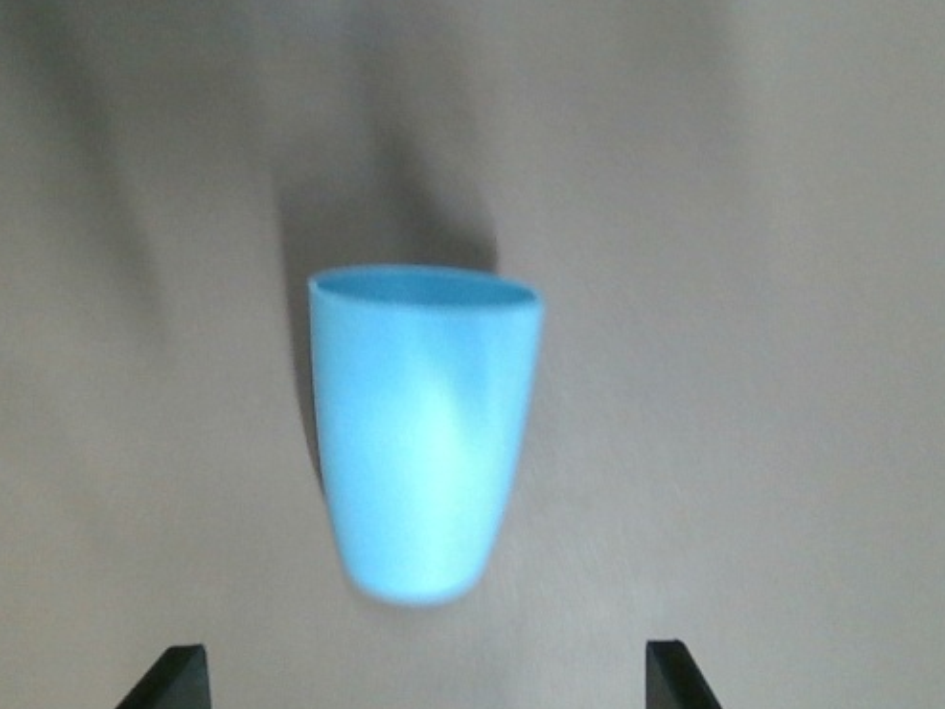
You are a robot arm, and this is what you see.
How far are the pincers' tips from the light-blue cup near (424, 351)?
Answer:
About 9.0 cm straight-line.
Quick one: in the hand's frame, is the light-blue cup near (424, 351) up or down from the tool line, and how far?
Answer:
It's 6.2 cm up.
